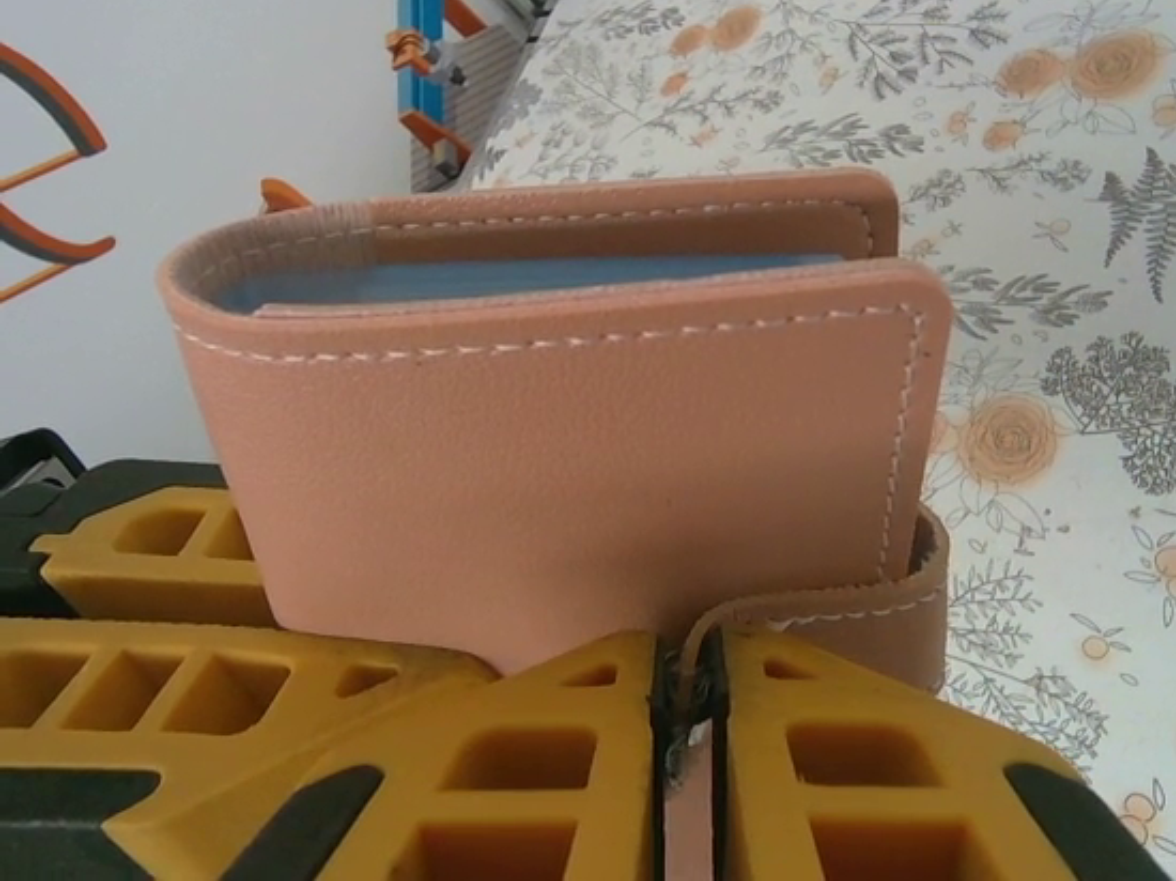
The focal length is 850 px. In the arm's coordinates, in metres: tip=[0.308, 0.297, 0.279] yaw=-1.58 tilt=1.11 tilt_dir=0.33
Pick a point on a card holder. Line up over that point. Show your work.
Card holder: at (509, 475)
Going straight down, the gripper lands at: (1125, 803)
Offset right in the picture ≈ 0.000 m
Offset up in the picture ≈ 0.013 m
Picture right, in the arm's axes = (cos(yaw), sin(yaw)) = (cos(-1.58), sin(-1.58)) = (-0.009, -1.000)
Picture up, in the arm's axes = (-sin(yaw), cos(yaw)) = (1.000, -0.009)
Move = offset right × picture right + offset up × picture up = 0.000 × (-0.009, -1.000) + 0.013 × (1.000, -0.009) = (0.013, 0.000) m
New position = tip + move = (0.308, 0.297) + (0.013, 0.000) = (0.321, 0.297) m
Length of the move = √(0.013² + 0.000²) = 0.013 m
Already lined up (within 0.02 m)? 0.013 < 0.02, so yes
